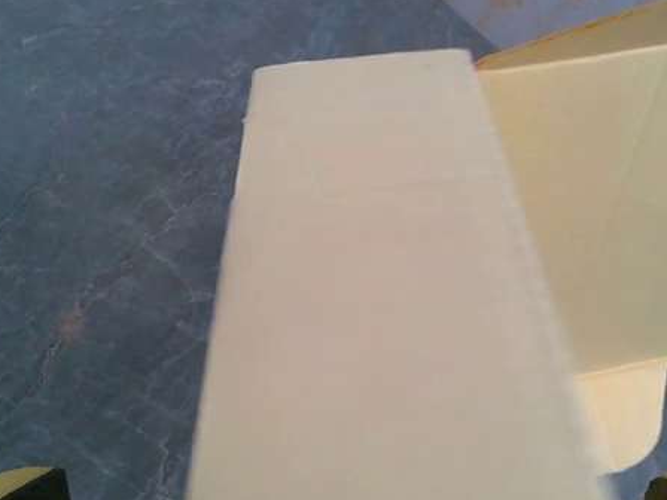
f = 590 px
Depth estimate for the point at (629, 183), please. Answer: Maybe 0.149m.
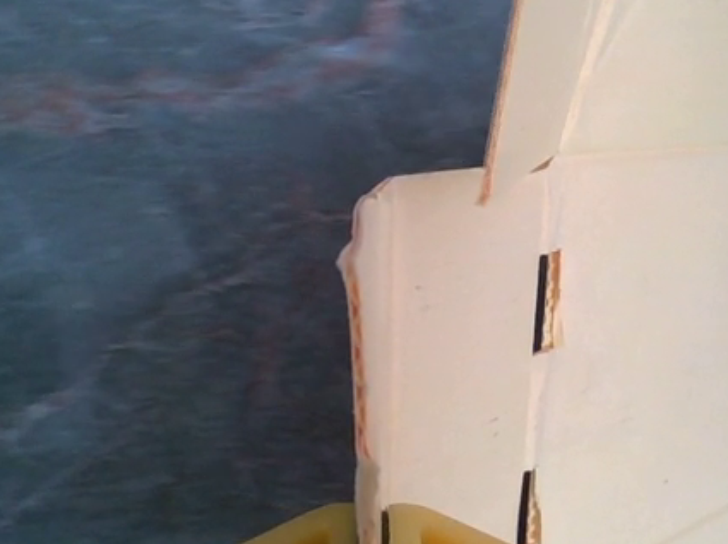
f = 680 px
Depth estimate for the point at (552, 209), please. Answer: Maybe 0.133m.
